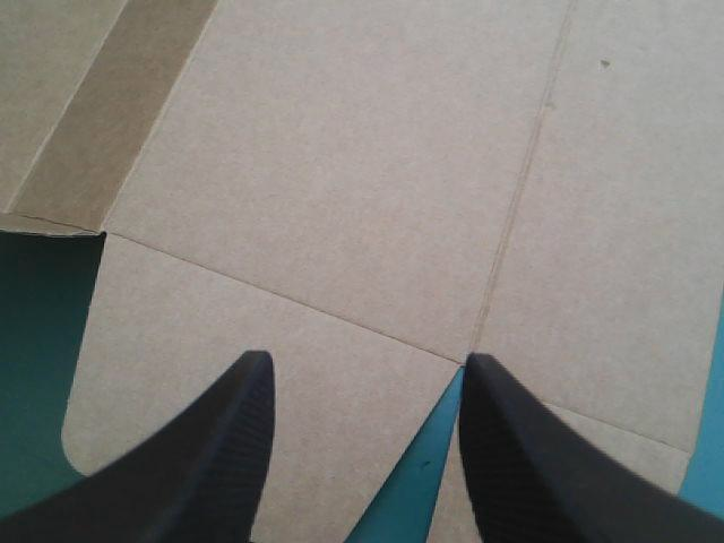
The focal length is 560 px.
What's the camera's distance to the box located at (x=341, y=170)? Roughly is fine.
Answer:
30 centimetres
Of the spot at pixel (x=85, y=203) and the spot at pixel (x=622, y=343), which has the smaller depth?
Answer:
the spot at pixel (x=622, y=343)
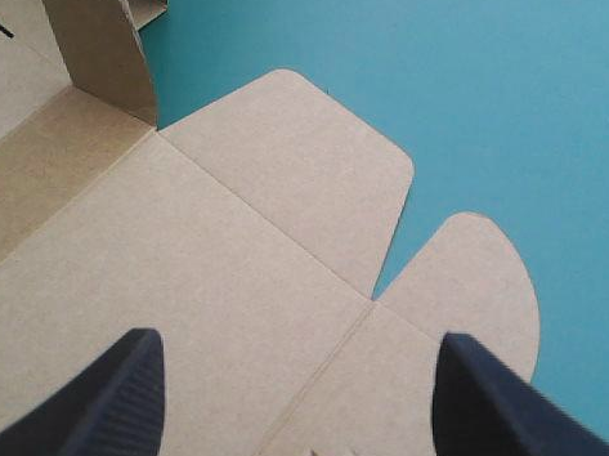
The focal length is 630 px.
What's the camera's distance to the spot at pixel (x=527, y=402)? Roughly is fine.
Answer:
9 centimetres
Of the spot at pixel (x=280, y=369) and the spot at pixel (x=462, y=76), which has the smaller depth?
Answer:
the spot at pixel (x=280, y=369)
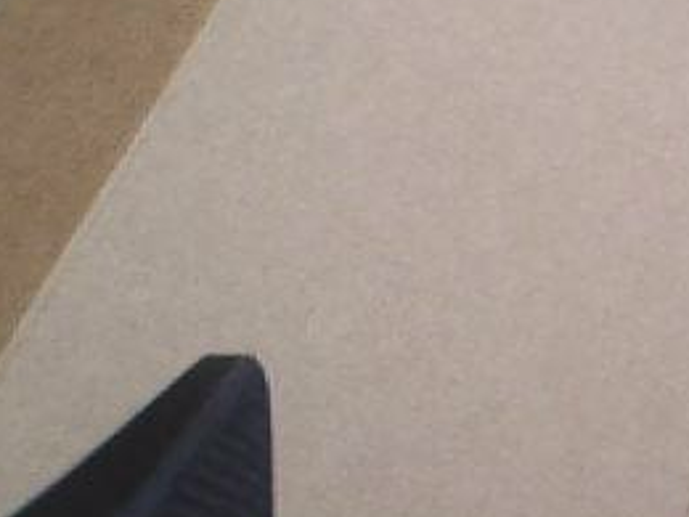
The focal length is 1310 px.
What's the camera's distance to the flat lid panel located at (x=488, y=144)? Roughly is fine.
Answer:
41 centimetres
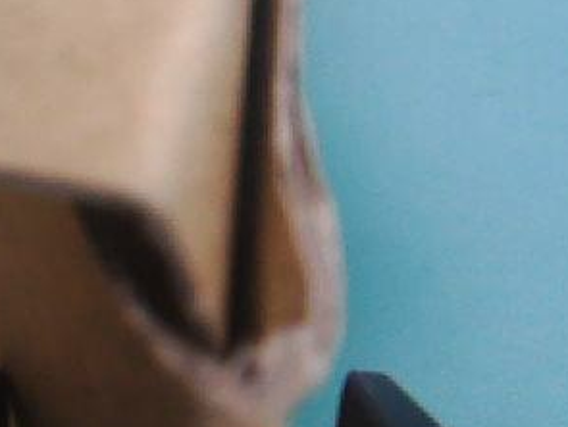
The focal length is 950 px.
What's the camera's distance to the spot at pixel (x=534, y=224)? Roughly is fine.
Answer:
24 centimetres
